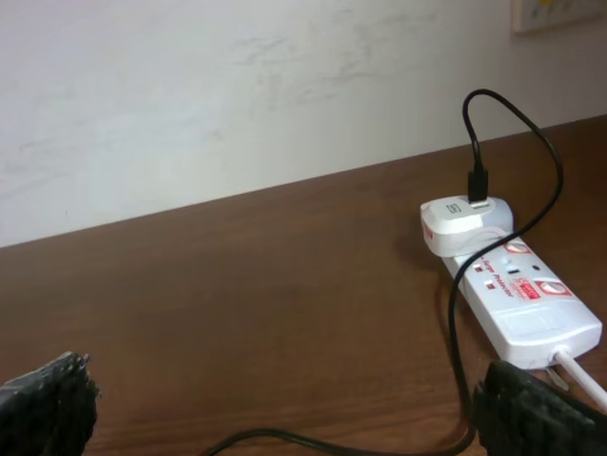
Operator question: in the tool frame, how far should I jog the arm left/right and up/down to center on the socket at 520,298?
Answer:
Right by 6.5 inches and down by 3.8 inches.
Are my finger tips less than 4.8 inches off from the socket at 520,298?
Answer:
No.
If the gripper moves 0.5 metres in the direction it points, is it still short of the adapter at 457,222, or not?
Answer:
No.
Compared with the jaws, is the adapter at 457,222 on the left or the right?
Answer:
Right.
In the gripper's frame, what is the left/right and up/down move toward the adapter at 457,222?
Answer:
Right by 5.5 inches and down by 2.7 inches.
